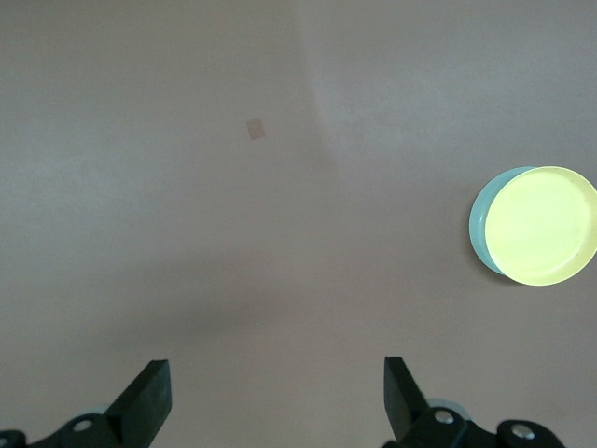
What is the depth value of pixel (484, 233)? 557 millimeters
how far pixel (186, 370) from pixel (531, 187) 641 millimeters
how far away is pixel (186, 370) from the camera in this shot 621 millimeters
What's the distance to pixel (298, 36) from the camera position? 545 millimeters
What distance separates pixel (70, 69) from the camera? 552 millimeters
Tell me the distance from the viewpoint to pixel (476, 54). 549 millimeters
